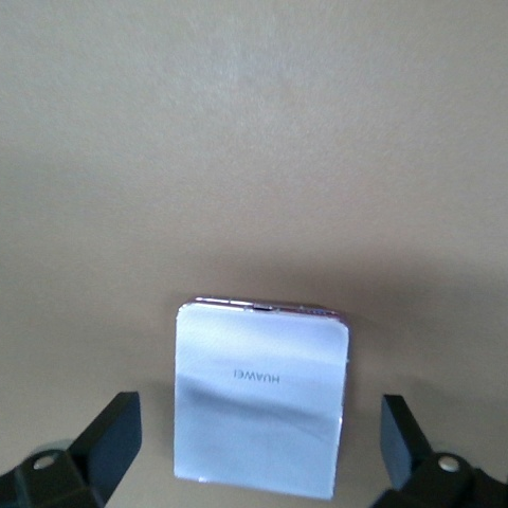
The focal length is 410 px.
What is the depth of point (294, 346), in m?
0.17
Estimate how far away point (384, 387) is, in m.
0.19
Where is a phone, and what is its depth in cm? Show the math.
Pixel: (261, 365)
Opposite edges: (175, 390), (342, 404)
Apparent size = sqrt((342 - 175)^2 + (404 - 390)^2) = 168 px
Real size ≈ 7.1 cm
Depth = focal length * real size / apparent size = 410 * 7.1 / 168 = 17.3 cm
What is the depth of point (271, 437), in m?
0.18
